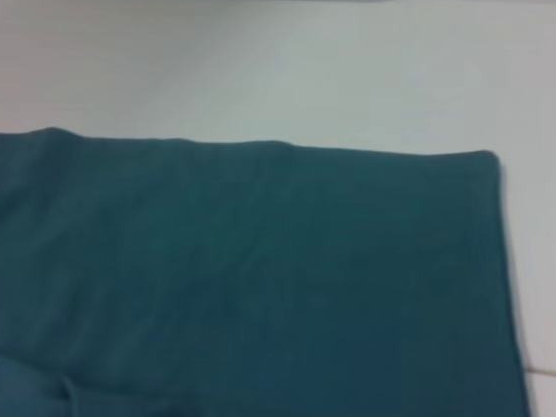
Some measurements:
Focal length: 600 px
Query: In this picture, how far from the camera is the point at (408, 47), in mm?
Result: 642 mm
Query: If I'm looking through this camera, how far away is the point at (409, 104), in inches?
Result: 21.0 in
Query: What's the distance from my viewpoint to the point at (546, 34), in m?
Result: 0.653 m
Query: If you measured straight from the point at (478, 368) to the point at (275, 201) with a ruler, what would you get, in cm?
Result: 17.8 cm
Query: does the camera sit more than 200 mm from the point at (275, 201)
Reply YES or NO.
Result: YES
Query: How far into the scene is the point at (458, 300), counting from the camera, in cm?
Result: 33.5 cm
